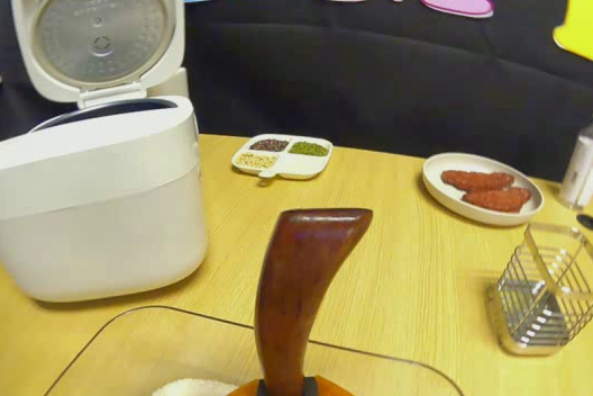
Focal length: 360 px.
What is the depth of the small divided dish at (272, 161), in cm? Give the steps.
Physical size ~ 16.3 cm
Opposite edges: (234, 156), (330, 156)
Size in the image = 330 - 234 = 96 px
Distance from the camera = focal length * physical size / size in the image = 360 * 16.3 / 96 = 61.1 cm
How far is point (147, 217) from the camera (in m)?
0.272
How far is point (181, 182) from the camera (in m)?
0.278
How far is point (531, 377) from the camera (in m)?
0.230
